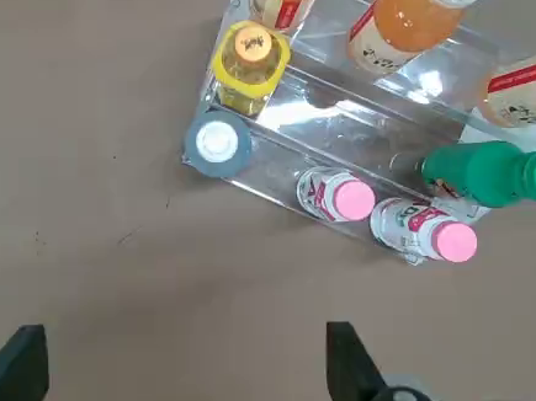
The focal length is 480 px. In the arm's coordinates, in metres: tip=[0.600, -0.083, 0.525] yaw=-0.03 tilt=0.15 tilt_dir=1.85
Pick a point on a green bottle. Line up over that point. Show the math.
Green bottle: pixel (491, 172)
Where the gripper would land: (230, 209)
Error right in the image ≈ 0.246 m
Error up in the image ≈ 0.050 m
Image right, in the arm's axes = (cos(yaw), sin(yaw)) = (cos(-0.03), sin(-0.03)) = (1.000, -0.030)
Image up, in the arm's axes = (-sin(yaw), cos(yaw)) = (0.030, 1.000)
Move = error right × image right + error up × image up = 0.246 × (1.000, -0.030) + 0.050 × (0.030, 1.000) = (0.247, 0.043) m
Target = tip + move = (0.600, -0.083) + (0.247, 0.043) = (0.847, -0.040) m
Length of the move = √(0.247² + 0.043²) = 0.251 m
Lined up to begin with (within 0.02 m)? 0.251 ≥ 0.02, so no
